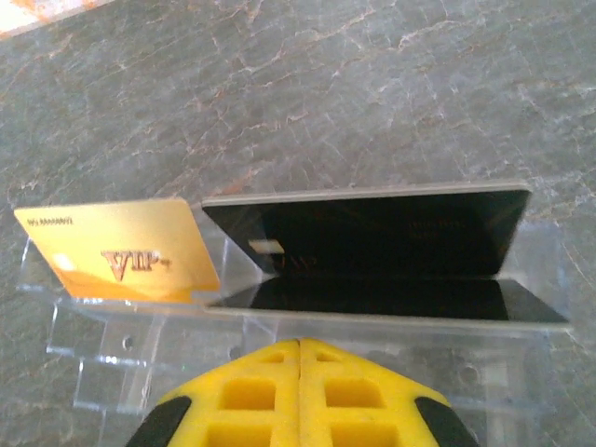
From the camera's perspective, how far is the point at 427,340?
18.3 cm

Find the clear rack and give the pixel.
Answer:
(112,372)

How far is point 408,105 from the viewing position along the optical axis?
0.766 ft

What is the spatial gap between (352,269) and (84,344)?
0.714 ft

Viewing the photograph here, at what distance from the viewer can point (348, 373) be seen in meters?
0.072

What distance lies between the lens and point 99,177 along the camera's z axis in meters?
0.303

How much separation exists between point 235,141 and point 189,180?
0.147 ft

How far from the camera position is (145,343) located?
0.761 ft

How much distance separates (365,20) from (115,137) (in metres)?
0.227

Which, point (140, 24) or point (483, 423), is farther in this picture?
point (140, 24)

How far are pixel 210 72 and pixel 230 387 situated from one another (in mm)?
288

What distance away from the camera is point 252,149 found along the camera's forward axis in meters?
0.261

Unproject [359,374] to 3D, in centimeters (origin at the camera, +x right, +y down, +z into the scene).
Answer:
(1.1, 3.0, 7.2)

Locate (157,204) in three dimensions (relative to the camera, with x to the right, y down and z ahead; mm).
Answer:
(-50, -6, 126)

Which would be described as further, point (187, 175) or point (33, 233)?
point (187, 175)

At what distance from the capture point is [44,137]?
34.7cm

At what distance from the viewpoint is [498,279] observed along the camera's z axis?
12.1cm

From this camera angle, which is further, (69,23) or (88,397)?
(69,23)
